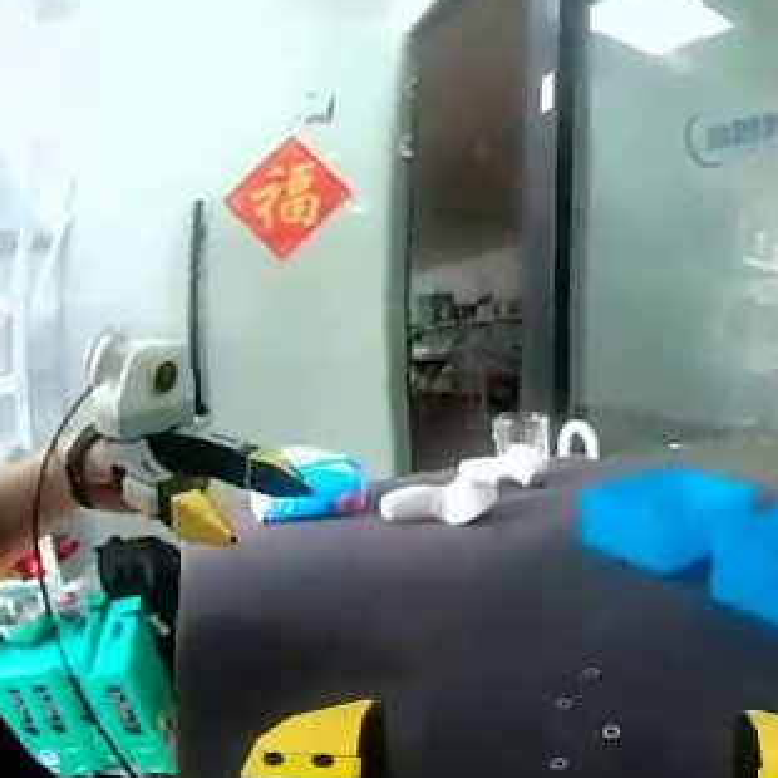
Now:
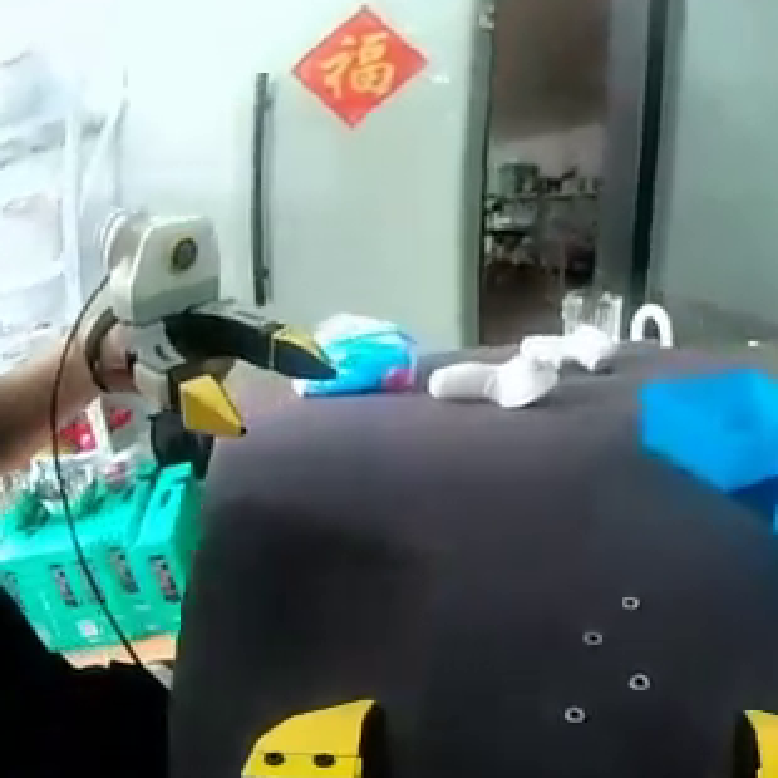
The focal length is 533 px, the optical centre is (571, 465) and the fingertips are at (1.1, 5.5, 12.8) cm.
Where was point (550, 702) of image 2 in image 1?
[533, 756]
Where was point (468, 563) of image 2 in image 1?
[441, 651]
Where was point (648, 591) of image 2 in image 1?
[606, 661]
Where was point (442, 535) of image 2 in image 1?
[412, 630]
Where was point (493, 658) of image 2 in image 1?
[476, 726]
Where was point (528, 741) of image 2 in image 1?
out of view
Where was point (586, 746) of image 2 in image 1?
out of view
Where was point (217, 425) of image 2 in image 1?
[208, 534]
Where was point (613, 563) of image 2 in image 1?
[570, 642]
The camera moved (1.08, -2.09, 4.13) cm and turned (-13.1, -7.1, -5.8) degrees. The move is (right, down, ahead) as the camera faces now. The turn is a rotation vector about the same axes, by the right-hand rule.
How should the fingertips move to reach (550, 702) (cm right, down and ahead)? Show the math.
Match in image 1: (533, 756)
Lens distortion: too large to triangulate
Estimated depth ≈ 22.9 cm
Right of the camera ≈ -1.0 cm
Down from the camera ≈ 10.9 cm
Offset = (right, down, depth) − fingertips = (-1.0, 10.9, 22.9) − (1.1, 5.5, 12.8) = (-2.1, 5.4, 10.1) cm
Between the fingers? no
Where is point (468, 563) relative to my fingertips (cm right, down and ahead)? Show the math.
Match in image 1: (441, 651)
Lens distortion: too large to triangulate
Estimated depth ≈ 31.7 cm
Right of the camera ≈ -6.3 cm
Down from the camera ≈ 6.0 cm
Offset = (right, down, depth) − fingertips = (-6.3, 6.0, 31.7) − (1.1, 5.5, 12.8) = (-7.4, 0.5, 18.9) cm
Between the fingers? no
